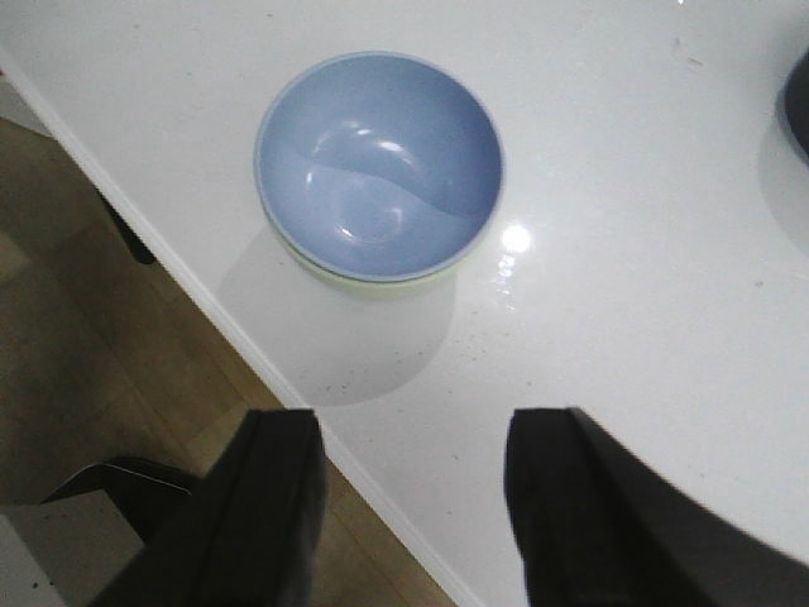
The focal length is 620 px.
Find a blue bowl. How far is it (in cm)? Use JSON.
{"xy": [381, 161], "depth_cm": 38.7}
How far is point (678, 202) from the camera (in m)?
0.423
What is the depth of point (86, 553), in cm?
70.3
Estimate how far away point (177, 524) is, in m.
0.082
